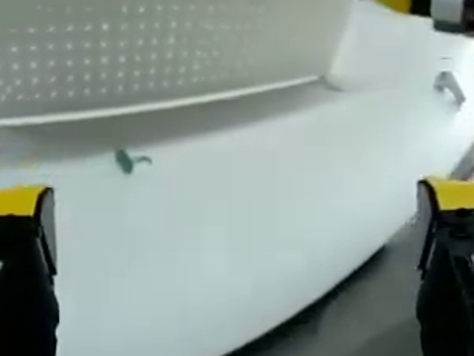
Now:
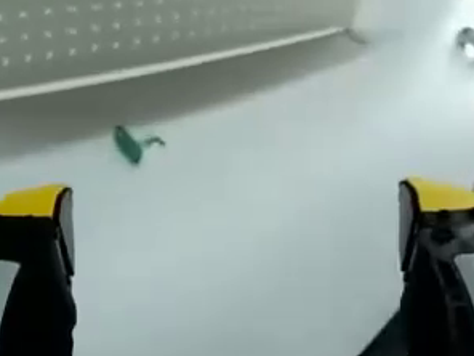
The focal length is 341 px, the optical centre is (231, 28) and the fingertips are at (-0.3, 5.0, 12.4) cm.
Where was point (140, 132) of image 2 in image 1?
[134, 153]
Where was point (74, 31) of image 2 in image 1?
[88, 77]
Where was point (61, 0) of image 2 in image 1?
[79, 55]
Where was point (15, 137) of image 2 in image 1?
[39, 151]
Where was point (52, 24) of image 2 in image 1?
[72, 71]
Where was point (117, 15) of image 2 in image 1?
[121, 66]
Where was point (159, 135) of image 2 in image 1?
[148, 155]
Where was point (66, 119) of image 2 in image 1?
[80, 141]
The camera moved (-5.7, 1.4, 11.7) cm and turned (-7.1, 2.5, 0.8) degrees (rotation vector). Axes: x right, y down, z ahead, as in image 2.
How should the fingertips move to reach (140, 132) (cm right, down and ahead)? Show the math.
Same point in image 1: (134, 153)
Lens distortion: too large to triangulate
Estimated depth ≈ 32.8 cm
Right of the camera ≈ -9.4 cm
Down from the camera ≈ 10.6 cm
Offset = (right, down, depth) - fingertips = (-9.4, 10.6, 32.8) - (-0.3, 5.0, 12.4) = (-9.1, 5.6, 20.4) cm
Between the fingers? no
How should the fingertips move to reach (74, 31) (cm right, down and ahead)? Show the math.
Same point in image 1: (88, 77)
Lens distortion: too large to triangulate
Estimated depth ≈ 33.0 cm
Right of the camera ≈ -16.5 cm
Down from the camera ≈ 0.3 cm
Offset = (right, down, depth) - fingertips = (-16.5, 0.3, 33.0) - (-0.3, 5.0, 12.4) = (-16.2, -4.7, 20.6) cm
Between the fingers? no
